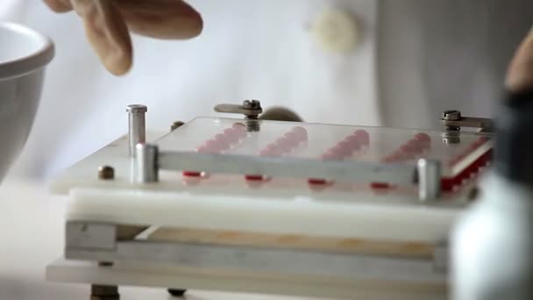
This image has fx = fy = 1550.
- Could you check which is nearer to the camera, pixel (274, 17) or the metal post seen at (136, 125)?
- I'd say the metal post seen at (136, 125).
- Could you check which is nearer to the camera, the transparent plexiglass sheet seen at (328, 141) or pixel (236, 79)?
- I'd say the transparent plexiglass sheet seen at (328, 141).
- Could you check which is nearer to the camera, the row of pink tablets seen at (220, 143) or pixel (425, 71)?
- I'd say the row of pink tablets seen at (220, 143).
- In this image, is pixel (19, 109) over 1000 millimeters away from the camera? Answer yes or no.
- no
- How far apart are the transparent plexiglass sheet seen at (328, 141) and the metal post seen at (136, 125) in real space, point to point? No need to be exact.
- I'd say 0.07 meters.
